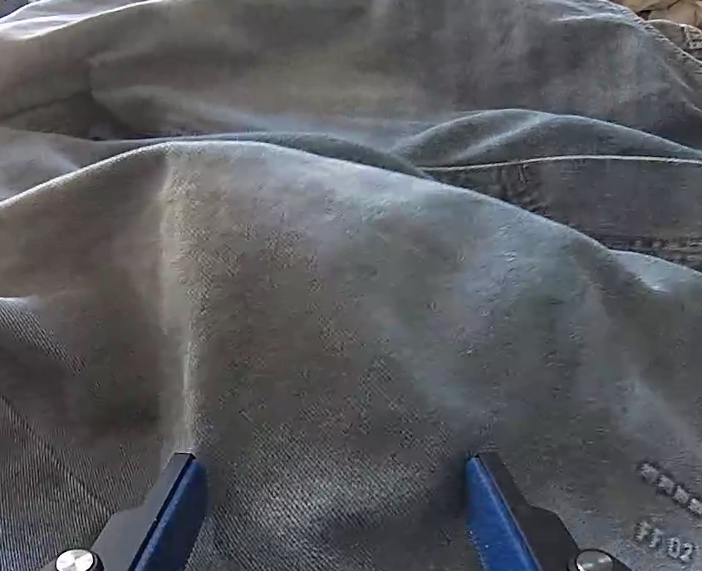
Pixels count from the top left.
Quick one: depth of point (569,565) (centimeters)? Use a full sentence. Along the camera's viewing axis, point (569,565) is 7.0 centimeters out.
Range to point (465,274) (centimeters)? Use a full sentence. From the lens, point (465,274) is about 14.2 centimeters away.
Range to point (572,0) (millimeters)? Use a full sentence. Measured from the camera, point (572,0) is 257 millimeters away.
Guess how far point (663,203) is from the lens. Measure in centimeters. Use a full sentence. The distance between the lens and point (663,203) is 18.8 centimeters.
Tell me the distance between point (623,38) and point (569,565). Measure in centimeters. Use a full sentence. Point (569,565) lies at a distance from point (623,38) of about 27.5 centimeters.
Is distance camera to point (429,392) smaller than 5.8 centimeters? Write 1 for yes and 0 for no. 0
